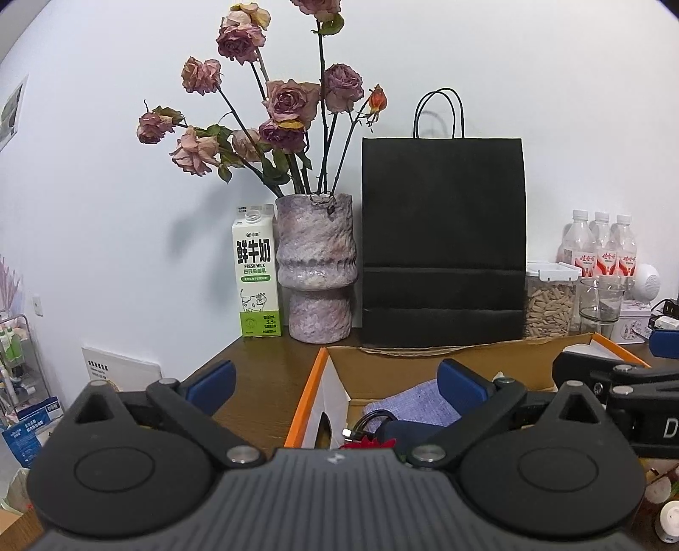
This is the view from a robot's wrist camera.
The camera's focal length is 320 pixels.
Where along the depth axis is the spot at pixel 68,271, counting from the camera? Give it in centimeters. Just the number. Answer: 80.2
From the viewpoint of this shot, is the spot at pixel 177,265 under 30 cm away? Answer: No.
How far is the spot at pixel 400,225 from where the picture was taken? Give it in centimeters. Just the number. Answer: 45.9
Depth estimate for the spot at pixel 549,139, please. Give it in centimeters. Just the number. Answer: 46.2
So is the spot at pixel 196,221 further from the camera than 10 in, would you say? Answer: Yes.
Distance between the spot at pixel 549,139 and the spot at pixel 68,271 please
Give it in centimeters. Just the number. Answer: 140.1
